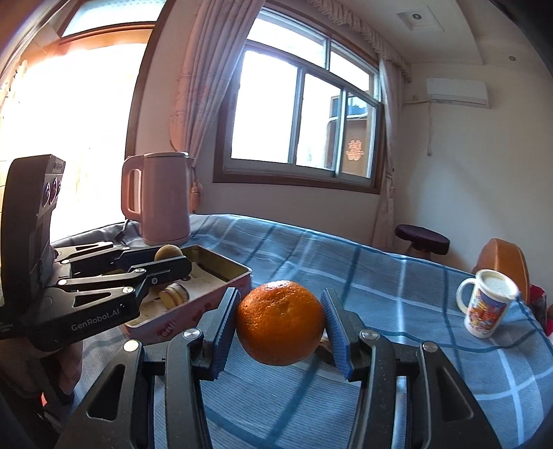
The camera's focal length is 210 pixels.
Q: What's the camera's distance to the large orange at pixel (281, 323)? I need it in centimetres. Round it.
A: Estimated at 9 centimeters.
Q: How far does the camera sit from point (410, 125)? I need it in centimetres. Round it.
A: I'd say 194 centimeters.
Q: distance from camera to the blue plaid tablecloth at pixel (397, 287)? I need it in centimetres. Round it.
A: It's roughly 35 centimeters from the lens.
